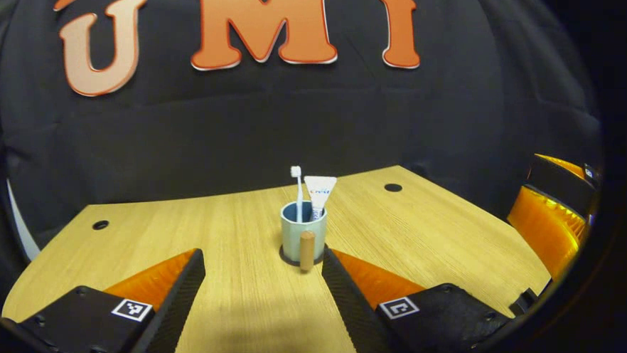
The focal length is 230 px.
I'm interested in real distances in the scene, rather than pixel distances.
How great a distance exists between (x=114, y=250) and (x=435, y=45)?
0.94 m

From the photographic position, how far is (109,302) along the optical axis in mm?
50

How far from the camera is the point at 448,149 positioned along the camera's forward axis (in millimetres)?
642

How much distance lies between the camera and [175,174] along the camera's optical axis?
1.417 ft

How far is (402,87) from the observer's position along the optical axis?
543 millimetres

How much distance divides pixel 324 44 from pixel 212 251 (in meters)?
0.52

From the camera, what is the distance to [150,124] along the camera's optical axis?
0.35 meters

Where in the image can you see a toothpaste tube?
[319, 193]

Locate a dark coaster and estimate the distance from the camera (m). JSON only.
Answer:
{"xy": [293, 257], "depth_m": 0.321}

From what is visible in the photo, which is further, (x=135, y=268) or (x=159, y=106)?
(x=159, y=106)

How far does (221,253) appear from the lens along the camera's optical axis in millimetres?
332

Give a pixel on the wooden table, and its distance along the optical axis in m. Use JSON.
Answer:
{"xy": [248, 322], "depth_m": 0.217}

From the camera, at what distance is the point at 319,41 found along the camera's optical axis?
0.41m

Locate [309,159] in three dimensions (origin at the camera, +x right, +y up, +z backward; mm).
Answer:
(-9, 46, -537)

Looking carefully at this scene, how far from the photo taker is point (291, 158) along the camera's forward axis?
518mm

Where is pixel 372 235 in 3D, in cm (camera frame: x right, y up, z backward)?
(11.0, -11.9, -38.8)

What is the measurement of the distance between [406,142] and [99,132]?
781mm

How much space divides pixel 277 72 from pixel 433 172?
0.59 metres

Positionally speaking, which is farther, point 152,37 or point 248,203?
point 248,203
